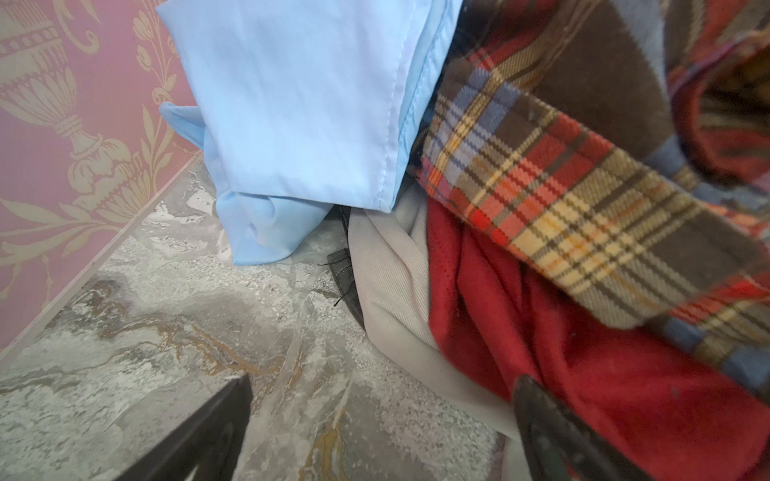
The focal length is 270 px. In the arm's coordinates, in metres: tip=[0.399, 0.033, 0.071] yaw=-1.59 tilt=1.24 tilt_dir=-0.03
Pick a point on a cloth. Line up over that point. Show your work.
Cloth: at (672, 413)
Spot straight below the gripper: (375, 431)
Offset right in the image ≈ 0.093 m
Offset up in the image ≈ -0.008 m (measured in the arm's xy plane; from this camera angle, the point appears above the landing spot)
Image right, in the arm's axes = (cos(yaw), sin(yaw)) = (cos(-1.59), sin(-1.59)) = (-0.019, -1.000)
Image up, in the arm's axes = (-sin(yaw), cos(yaw)) = (1.000, -0.019)
Move = offset right · image right + offset up · image up = 0.093 · (-0.019, -1.000) + (-0.008) · (1.000, -0.019) = (-0.010, -0.093) m
New position = tip + move = (0.399, 0.033) + (-0.010, -0.093) = (0.389, -0.060) m
Length of the move = √((-0.010)² + (-0.093)²) = 0.094 m
Lined up already (within 0.02 m)? 0.094 ≥ 0.02, so no
